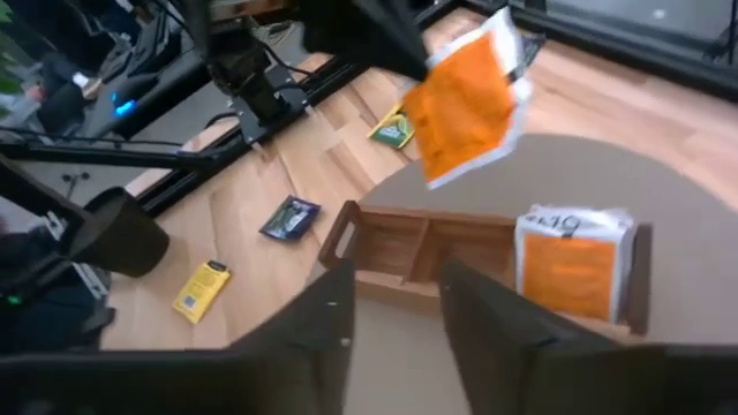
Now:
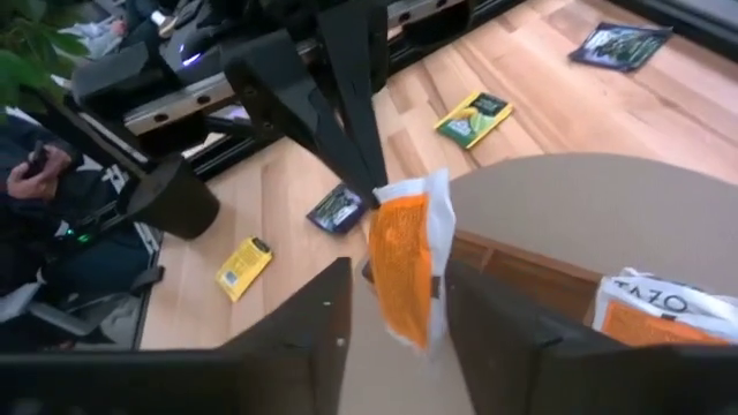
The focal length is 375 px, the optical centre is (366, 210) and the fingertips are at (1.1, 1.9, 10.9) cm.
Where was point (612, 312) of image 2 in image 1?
[529, 243]
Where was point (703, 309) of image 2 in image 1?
[591, 222]
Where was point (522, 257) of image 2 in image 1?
[452, 219]
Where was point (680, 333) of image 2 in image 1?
[578, 245]
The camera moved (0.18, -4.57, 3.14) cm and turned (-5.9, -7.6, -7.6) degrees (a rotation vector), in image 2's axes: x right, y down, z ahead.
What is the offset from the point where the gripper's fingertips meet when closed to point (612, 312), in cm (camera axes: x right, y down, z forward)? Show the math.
In image 1: (529, 243)
Lens distortion: small
With the camera's turn undone = (529, 243) rotated by (5.9, 7.6, 7.6) degrees = (587, 231)
Shift in y = 231 - 312 = -81 px
Pixels from centre = 231 - 210 = 21 px
Depth = (focal length * move down - pixels from centre * move ahead) / shift = (375 * (-4.57) - 21 * 3.14) / (-81) = (-1713.75 - 65.94) / (-81) = -1779.69 / (-81) = 22.0 cm
Right of the camera ≈ 14.7 cm
Down from the camera ≈ 6.1 cm
From the fingertips = (right, down, depth) - fingertips = (14.7, 6.1, 22.0) - (1.1, 1.9, 10.9) = (13.6, 4.2, 11.1) cm
If I closed now, would that point be between the fingertips? no
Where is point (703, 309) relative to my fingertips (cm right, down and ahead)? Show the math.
In image 1: (591, 222)
Lens distortion: small
With the camera's turn undone = (591, 222) rotated by (5.9, 7.6, 7.6) degrees = (663, 219)
Shift in y = 219 - 309 = -90 px
Pixels from centre = 219 - 210 = 9 px
Depth = (focal length * move down - pixels from centre * move ahead) / shift = (375 * (-4.57) - 9 * 3.14) / (-90) = (-1713.75 - 28.26) / (-90) = -1742.01 / (-90) = 19.4 cm
Right of the camera ≈ 17.7 cm
Down from the camera ≈ 5.2 cm
From the fingertips = (right, down, depth) - fingertips = (17.7, 5.2, 19.4) - (1.1, 1.9, 10.9) = (16.6, 3.3, 8.5) cm
If I closed now, would that point be between the fingertips? no
